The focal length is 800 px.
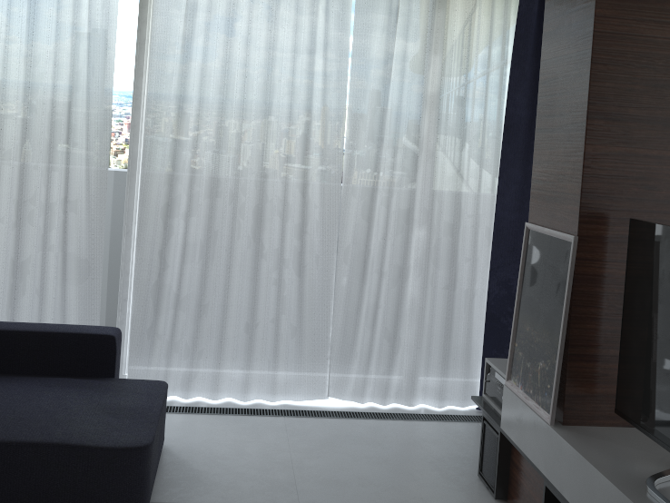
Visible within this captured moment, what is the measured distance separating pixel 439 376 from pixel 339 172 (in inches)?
51.7

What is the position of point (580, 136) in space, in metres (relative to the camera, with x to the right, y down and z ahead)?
(0.91, -0.43, 2.95)

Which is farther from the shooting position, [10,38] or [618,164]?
[10,38]

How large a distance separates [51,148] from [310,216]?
1471 millimetres

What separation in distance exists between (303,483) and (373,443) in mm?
625

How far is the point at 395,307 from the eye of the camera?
4641mm

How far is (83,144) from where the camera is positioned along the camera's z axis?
439 cm

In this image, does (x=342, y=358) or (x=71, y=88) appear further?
(x=342, y=358)

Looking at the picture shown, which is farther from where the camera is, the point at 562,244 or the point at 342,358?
the point at 342,358

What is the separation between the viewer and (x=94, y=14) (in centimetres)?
428

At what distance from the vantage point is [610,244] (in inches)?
117

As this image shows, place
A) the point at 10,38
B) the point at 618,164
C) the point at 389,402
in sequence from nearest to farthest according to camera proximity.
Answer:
the point at 618,164
the point at 10,38
the point at 389,402

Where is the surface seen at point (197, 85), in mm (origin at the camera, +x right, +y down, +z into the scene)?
(-762, -915, 4368)

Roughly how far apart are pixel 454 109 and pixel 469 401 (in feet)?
5.61

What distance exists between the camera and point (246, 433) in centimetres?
416

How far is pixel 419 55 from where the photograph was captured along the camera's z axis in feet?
14.7

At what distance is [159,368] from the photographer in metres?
4.56

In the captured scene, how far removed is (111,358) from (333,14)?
2.18m

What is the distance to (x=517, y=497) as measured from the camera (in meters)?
3.48

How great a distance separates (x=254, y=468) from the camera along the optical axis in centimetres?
374

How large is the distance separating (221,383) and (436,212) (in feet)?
5.07

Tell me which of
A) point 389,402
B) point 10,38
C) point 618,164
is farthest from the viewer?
point 389,402

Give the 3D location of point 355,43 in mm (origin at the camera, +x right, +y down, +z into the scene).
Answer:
(115, -1172, 4424)
